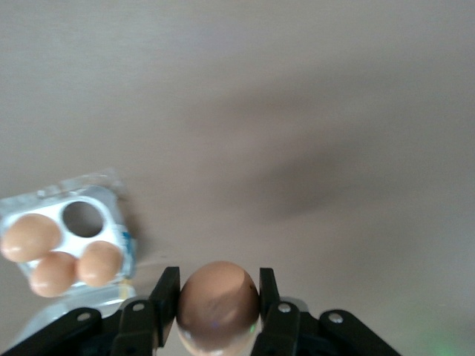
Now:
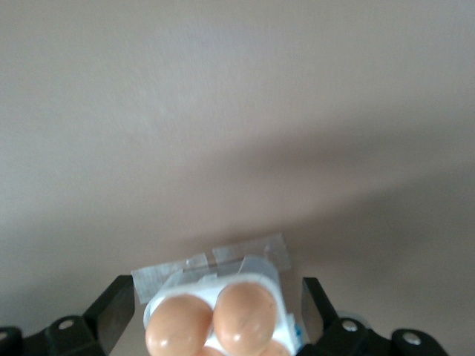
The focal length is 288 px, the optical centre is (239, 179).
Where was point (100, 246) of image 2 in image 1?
out of view
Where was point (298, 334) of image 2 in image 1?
[126, 236]
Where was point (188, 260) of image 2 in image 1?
[40, 191]
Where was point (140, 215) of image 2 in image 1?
out of view
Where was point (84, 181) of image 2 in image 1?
out of view
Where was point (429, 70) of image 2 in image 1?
[203, 41]
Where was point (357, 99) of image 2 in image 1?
[153, 62]
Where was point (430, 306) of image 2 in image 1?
[226, 213]
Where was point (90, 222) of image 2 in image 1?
out of view
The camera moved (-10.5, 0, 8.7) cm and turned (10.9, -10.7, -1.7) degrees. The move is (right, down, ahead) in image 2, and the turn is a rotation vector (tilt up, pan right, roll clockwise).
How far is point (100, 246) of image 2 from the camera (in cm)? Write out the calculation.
Match in image 1: out of view, so can't triangulate
Depth: about 23.7 cm
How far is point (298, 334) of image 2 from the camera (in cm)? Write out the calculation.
Match in image 1: (126, 236)
Lens distortion: small
Without the rotation = (126, 236) rotated by (-10.9, 10.7, 1.7) degrees = (178, 288)
Disparity in x = 178 - 298 = -120 px
Pixels from centre = 178 - 239 = -61 px
Depth = (focal length * move right - pixels from centre * move ahead) / disparity = (288 * (-10.5) - (-61) * 8.7) / (-120) = (-3024 - (-530.7)) / (-120) = -2493.3 / (-120) = 20.8 cm
